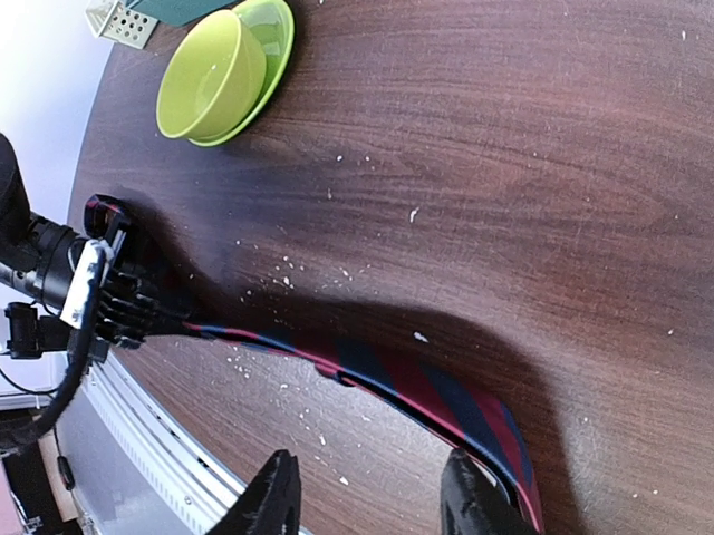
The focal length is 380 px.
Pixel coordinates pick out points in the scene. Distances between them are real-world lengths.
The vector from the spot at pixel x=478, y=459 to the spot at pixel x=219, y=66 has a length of 351 millimeters.
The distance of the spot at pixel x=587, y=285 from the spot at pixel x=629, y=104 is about 98 millimeters.
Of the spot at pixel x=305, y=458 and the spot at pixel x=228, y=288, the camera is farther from the spot at pixel x=228, y=288.
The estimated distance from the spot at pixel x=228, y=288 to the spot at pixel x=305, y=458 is 146 millimeters.
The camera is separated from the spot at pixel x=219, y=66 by 292 millimeters.
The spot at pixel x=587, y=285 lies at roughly 162 millimeters from the camera.
